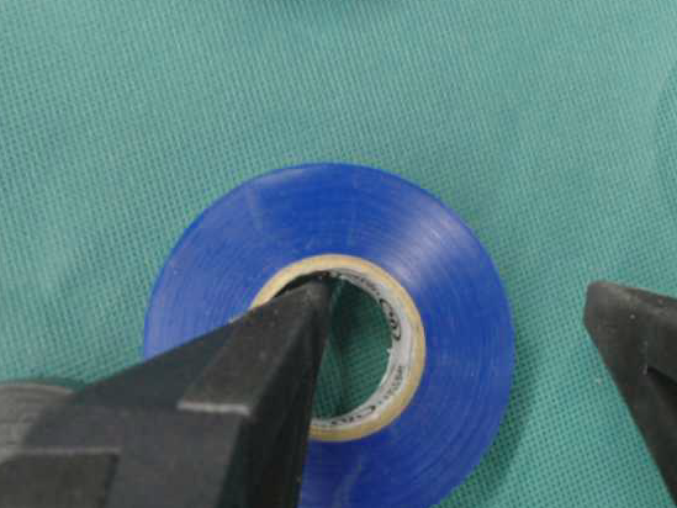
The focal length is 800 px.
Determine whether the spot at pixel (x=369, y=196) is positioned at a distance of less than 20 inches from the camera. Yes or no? Yes
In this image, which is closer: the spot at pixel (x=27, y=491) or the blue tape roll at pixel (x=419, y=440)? The spot at pixel (x=27, y=491)
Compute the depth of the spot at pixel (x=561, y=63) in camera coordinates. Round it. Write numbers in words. Eight inches
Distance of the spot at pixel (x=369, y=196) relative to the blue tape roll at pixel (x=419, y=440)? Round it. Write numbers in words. Two inches
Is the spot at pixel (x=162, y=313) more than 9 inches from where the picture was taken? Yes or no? No
